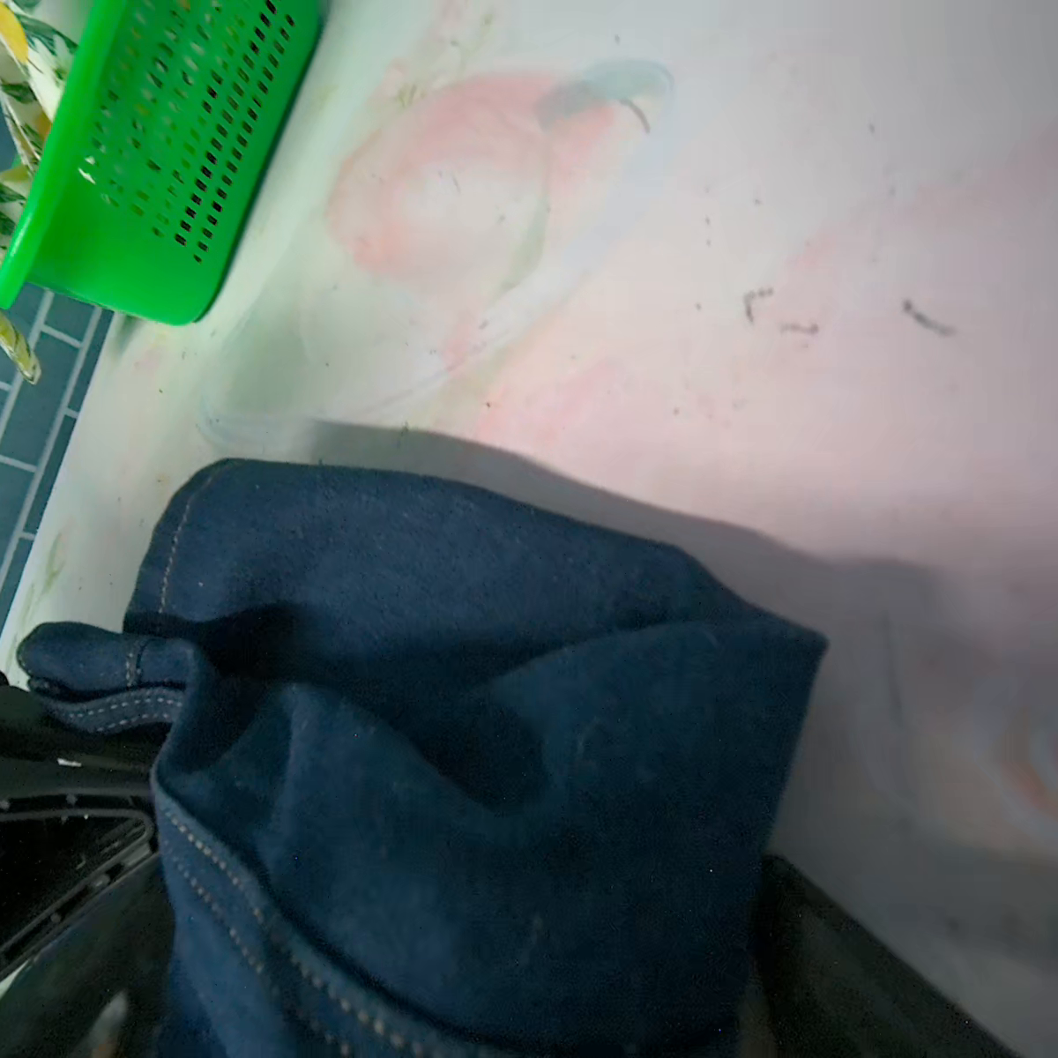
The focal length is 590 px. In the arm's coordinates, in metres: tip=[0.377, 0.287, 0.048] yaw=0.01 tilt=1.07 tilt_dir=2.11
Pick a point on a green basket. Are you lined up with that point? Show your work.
Green basket: at (187, 71)
Where the gripper would land if lowered vertically: (573, 870)
Gap right in the image ≈ -0.160 m
Gap up in the image ≈ 0.340 m
Image right, in the arm's axes = (cos(yaw), sin(yaw)) = (cos(0.01), sin(0.01)) = (1.000, 0.010)
Image up, in the arm's axes = (-sin(yaw), cos(yaw)) = (-0.010, 1.000)
Move = gap right × image right + gap up × image up = -0.160 × (1.000, 0.010) + 0.340 × (-0.010, 1.000) = (-0.163, 0.338) m
New position = tip + move = (0.377, 0.287) + (-0.163, 0.338) = (0.214, 0.625) m
Length of the move = √((-0.163)² + 0.338²) = 0.375 m
Lined up (within 0.02 m)? 0.375 ≥ 0.02, so no
